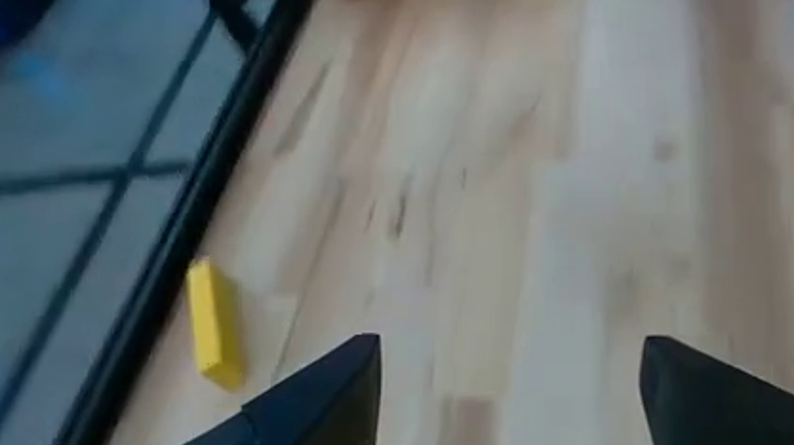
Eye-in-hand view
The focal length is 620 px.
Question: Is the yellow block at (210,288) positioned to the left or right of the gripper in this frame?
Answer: left

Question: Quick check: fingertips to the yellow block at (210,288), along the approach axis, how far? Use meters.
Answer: 0.243

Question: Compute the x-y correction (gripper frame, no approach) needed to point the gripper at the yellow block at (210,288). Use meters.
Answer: 0.159 left and 0.087 down

